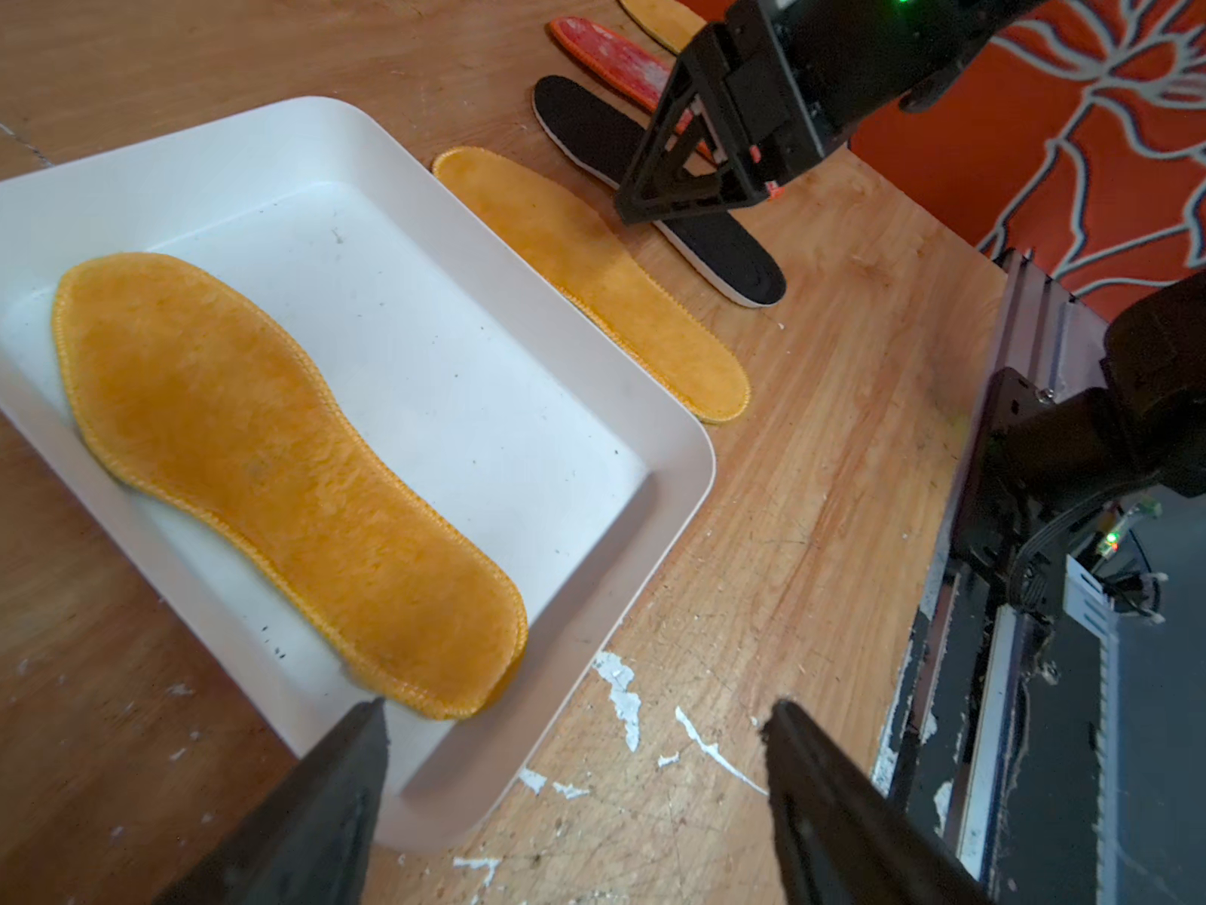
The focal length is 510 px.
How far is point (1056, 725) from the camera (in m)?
0.272
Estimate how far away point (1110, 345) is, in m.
0.298
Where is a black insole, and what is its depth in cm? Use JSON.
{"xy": [594, 130], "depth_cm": 38.7}
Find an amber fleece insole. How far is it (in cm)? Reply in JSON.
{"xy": [206, 412], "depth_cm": 19.7}
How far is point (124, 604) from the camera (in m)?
0.174
